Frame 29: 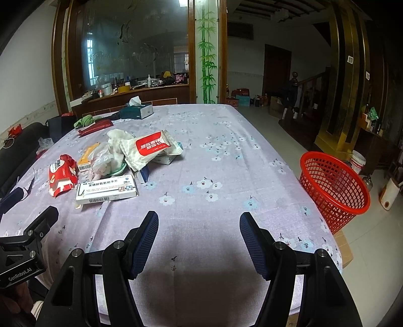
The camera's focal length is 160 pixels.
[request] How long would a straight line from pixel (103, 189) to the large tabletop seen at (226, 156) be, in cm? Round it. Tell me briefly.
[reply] Approximately 27 centimeters.
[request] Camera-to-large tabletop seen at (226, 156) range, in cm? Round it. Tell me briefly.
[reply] About 35 centimeters from the camera.
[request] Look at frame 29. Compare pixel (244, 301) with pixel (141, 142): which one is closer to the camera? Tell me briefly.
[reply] Pixel (244, 301) is in front.
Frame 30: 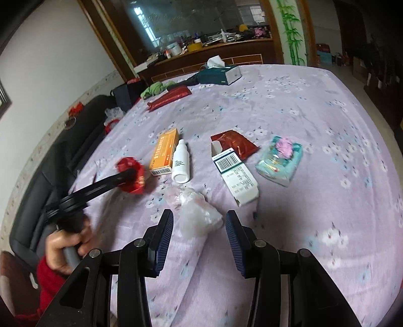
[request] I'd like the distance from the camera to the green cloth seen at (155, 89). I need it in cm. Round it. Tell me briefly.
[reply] 61 centimeters or so.
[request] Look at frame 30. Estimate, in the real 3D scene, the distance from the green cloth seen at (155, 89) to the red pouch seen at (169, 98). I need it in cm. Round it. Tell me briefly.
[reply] Roughly 17 centimeters in a straight line.
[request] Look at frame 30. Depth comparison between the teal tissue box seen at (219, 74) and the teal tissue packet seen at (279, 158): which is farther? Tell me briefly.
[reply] The farther one is the teal tissue box.
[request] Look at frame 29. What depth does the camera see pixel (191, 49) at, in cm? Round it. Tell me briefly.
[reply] Depth: 91 centimeters.
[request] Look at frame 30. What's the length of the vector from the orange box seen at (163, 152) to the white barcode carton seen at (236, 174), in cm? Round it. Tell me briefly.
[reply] Roughly 16 centimeters.
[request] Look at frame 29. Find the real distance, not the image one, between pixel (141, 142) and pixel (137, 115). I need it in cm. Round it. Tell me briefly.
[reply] approx 42 centimeters
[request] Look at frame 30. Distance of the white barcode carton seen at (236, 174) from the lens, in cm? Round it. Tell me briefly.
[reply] Roughly 20 centimeters from the viewpoint.
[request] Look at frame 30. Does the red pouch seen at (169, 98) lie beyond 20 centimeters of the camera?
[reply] Yes.
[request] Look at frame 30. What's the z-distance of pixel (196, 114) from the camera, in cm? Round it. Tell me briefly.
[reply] About 39 centimeters.
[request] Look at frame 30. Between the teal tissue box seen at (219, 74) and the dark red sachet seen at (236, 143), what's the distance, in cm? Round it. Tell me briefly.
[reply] I get 35 centimeters.
